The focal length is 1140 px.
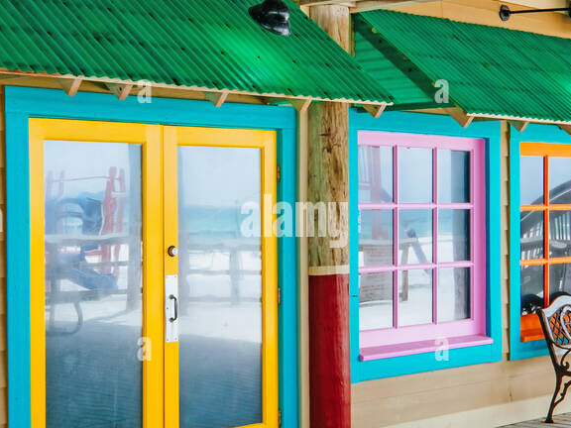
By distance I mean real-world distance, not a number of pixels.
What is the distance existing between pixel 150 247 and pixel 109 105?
32.1 inches

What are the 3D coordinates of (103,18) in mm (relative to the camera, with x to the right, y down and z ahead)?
(-916, -984, 5787)

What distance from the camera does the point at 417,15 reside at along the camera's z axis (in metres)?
7.97

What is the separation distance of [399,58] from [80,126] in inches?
88.8

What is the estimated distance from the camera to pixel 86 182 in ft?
19.9

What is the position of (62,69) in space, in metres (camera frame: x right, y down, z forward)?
(-1.03, -0.67, 5.30)

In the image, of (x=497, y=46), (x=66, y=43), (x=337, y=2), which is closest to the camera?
(x=66, y=43)

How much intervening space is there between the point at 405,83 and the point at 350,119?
0.43m

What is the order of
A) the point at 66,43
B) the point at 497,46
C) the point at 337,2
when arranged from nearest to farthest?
the point at 66,43, the point at 337,2, the point at 497,46

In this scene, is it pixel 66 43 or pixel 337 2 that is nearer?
pixel 66 43

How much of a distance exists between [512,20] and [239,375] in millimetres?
3827

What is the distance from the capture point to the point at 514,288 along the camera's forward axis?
8524mm

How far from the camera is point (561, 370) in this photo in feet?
27.1

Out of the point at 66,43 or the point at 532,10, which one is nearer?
the point at 66,43

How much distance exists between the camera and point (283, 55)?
654cm

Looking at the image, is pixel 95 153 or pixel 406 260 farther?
pixel 406 260

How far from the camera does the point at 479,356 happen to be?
26.7ft

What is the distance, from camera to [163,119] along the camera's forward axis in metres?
6.29

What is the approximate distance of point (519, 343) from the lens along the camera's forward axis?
847 cm

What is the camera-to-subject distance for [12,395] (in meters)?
5.59

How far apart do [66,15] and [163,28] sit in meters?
0.57

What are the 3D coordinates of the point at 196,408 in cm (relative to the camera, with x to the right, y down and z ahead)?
(-51, 113, 654)

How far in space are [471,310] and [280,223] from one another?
2.02 meters
